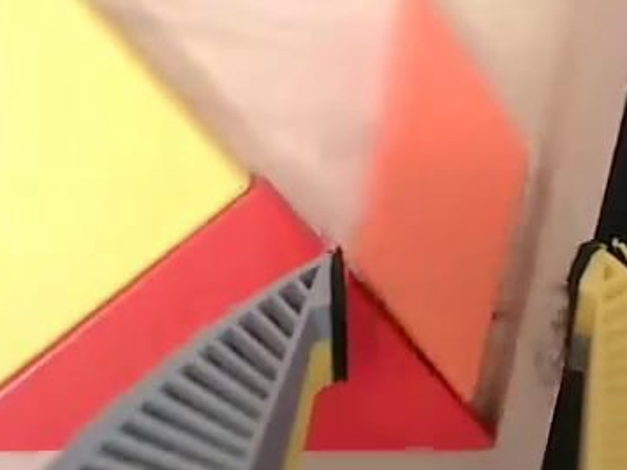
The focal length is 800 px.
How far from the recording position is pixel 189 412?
95mm

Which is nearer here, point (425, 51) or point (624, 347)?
point (624, 347)

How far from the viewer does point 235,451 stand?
0.296ft

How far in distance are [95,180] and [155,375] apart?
42mm

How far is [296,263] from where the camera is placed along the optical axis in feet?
0.452

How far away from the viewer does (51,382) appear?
0.459ft

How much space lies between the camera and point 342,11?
12.8 cm

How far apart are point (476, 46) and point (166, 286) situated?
6.6cm

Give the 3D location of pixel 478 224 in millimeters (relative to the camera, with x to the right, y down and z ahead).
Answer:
(29, -2, 142)

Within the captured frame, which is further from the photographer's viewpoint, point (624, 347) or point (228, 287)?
point (228, 287)

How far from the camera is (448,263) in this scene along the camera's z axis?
5.65 inches

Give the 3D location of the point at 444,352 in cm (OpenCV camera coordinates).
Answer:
(2.4, 2.2, 14.8)

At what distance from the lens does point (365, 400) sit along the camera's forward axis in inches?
5.79

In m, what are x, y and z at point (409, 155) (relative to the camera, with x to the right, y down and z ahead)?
(0.017, -0.014, 0.137)

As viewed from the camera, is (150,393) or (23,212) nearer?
(150,393)

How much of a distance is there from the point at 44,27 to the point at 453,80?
6.5 cm

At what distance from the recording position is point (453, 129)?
5.38 inches

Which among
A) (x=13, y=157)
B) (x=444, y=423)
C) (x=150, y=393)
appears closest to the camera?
(x=150, y=393)

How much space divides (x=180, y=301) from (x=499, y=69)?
0.220 ft

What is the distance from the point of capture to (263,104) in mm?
131

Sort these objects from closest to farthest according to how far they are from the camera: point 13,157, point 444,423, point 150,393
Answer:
point 150,393
point 13,157
point 444,423

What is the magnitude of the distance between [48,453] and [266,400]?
63mm

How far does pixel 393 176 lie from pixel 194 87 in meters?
0.037
